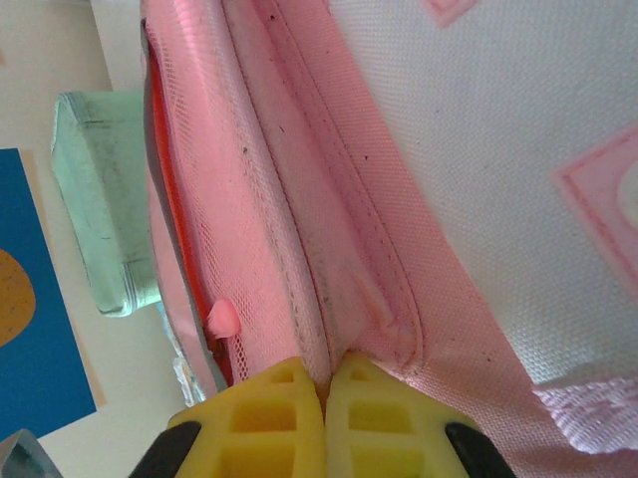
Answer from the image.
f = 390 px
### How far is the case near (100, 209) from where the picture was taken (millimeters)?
Estimated at 414 millimeters.

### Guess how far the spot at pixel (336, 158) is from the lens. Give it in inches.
4.4 inches.

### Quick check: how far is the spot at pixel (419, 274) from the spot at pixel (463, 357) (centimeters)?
Roughly 2.4 centimeters in a straight line.

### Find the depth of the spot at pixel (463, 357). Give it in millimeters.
100 millimeters, roughly.

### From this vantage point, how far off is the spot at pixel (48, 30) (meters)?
It's roughly 0.570 meters from the lens.

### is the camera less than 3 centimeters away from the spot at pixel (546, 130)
no

